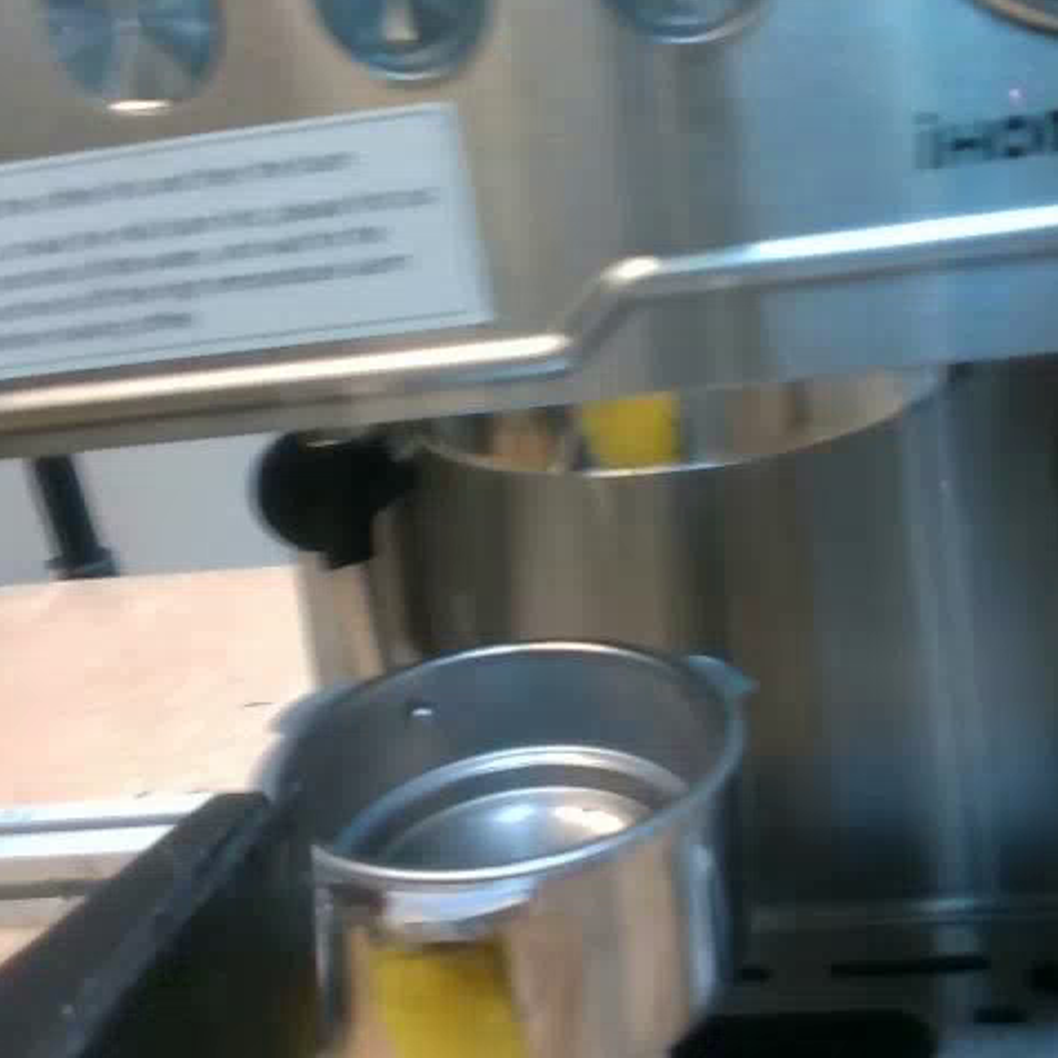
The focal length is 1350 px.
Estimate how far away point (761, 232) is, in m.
0.153
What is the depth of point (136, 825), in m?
0.458
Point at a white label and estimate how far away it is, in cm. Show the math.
Position in the image: (210, 236)
Opposite edges: (188, 137), (219, 364)
Size in the image = √((219 − 188)² + (364 − 137)²) = 229 px
True size ≈ 2.6 cm
Depth = focal length × true size ÷ size in the image = 1350 × 2.6 ÷ 229 = 15.3 cm
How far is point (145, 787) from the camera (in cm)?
53.6
